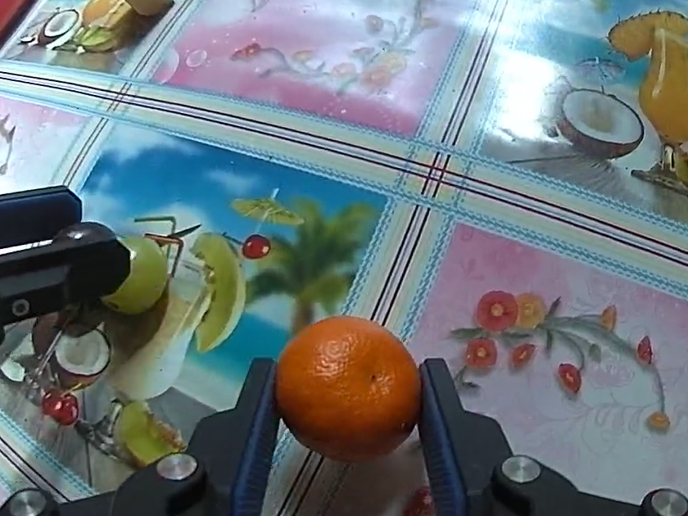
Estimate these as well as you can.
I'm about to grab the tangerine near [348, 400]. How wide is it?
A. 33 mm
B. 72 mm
A. 33 mm
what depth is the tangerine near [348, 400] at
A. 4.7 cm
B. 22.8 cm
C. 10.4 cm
C. 10.4 cm
